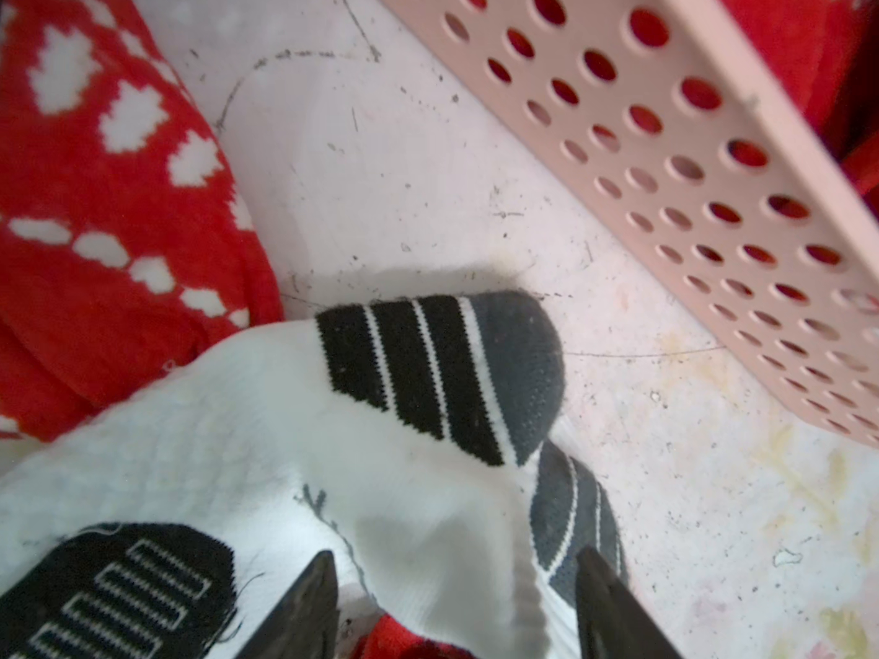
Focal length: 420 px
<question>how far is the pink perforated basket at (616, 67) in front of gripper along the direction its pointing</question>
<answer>3.4cm</answer>
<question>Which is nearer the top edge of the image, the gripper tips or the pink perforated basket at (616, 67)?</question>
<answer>the pink perforated basket at (616, 67)</answer>
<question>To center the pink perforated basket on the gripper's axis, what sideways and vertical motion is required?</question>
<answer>3.1cm to the right, 9.5cm up</answer>
